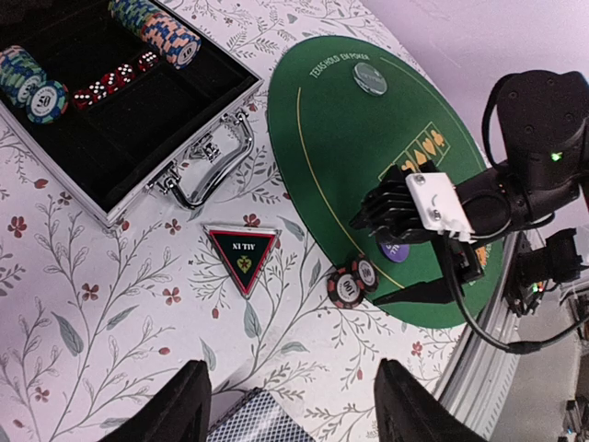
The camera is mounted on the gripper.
> What is the depth value of the open case located at [138, 147]?
~9.2 inches
> Quick one: the spot at [343, 29] nearer the lens than the spot at [216, 425]?
Nope
> Compute the depth of the spot at [170, 182] in camera coordinates.
~8.7 inches
> What's the distance to the spot at [113, 97] from the camera position?
~9.2 inches
> The spot at [255, 324] and the spot at [63, 292]: which one is nearer to the camera?
The spot at [63, 292]
> Is the spot at [168, 224] less than 17 inches away from where the picture was taken?
Yep
